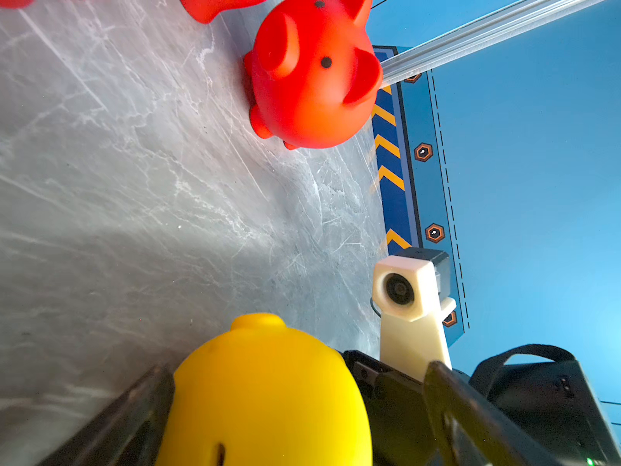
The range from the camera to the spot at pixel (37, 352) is 3.7 inches.
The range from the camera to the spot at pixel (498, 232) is 24.5 inches.
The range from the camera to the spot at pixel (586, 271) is 22.1 inches.
